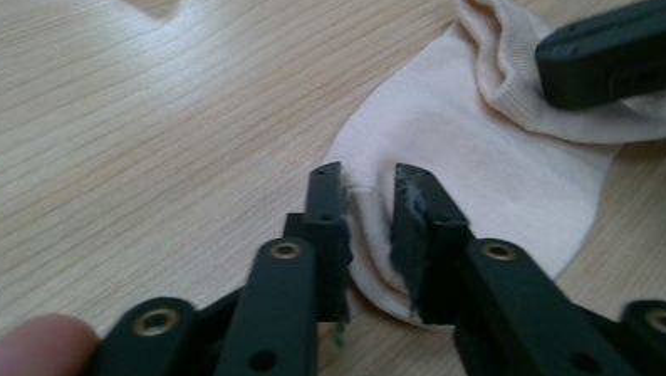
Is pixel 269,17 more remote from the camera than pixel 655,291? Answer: yes
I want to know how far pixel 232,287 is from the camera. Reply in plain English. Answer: Approximately 0.101 m.
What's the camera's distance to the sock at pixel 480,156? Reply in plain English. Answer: I'd estimate 0.111 m.
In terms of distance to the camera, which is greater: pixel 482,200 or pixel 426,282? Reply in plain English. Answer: Pixel 482,200 is deeper.
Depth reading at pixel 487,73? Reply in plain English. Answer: It's 0.134 m away.
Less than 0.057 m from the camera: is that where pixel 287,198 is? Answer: no
